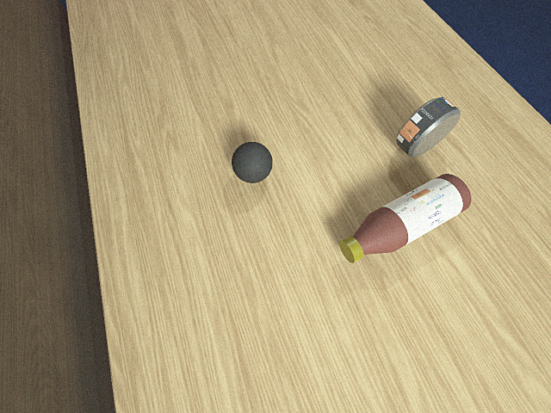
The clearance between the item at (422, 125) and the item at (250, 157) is 0.180 m.
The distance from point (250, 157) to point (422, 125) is 0.228 m.
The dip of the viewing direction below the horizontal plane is 63°.
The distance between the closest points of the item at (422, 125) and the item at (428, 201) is 0.047 m.
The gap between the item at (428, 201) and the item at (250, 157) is 0.131 m.
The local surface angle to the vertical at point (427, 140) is 0°.
